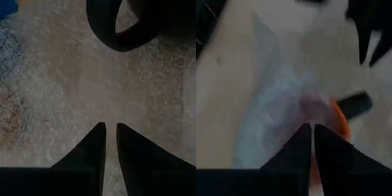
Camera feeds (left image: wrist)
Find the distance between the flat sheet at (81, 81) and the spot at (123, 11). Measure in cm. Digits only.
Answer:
7.6
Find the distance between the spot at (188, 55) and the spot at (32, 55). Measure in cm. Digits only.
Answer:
14.6
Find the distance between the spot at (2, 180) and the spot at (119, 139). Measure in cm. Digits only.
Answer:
7.0
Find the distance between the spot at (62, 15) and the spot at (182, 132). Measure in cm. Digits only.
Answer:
15.9
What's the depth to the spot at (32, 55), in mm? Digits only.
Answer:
181
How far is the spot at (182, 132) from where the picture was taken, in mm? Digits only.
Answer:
128
